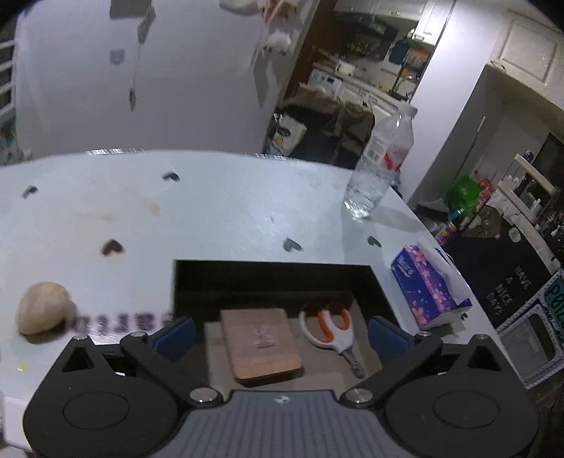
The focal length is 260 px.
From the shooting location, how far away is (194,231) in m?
0.324

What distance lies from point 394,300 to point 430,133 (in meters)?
1.558

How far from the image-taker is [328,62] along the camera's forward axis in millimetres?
2256

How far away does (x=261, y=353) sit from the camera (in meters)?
0.224

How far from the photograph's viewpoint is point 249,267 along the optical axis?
0.749ft

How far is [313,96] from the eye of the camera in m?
0.892

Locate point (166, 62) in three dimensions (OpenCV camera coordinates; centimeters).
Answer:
(-40.7, -69.3, 67.8)

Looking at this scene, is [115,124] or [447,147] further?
[447,147]

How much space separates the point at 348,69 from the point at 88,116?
2358mm

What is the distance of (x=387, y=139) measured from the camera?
36.9 centimetres

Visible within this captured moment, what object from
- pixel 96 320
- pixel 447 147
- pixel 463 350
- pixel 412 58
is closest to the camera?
pixel 463 350

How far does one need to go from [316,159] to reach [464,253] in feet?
3.505

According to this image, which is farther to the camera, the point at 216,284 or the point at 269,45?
the point at 269,45

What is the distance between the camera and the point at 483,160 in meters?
1.433

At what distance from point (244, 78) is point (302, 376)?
39.59 inches

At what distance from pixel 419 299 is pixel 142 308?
13.40 inches

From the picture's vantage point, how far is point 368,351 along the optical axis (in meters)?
0.259

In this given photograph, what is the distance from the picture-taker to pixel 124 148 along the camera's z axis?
2.792 ft

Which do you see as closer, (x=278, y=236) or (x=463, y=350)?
(x=463, y=350)

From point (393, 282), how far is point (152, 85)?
0.989 m

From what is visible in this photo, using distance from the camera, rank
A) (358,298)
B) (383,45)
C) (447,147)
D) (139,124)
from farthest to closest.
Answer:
(383,45)
(447,147)
(139,124)
(358,298)

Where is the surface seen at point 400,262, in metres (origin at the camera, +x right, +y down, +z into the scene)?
(0.177, 0.008, 0.364)

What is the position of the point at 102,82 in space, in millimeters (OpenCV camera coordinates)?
(-648, -634, 625)
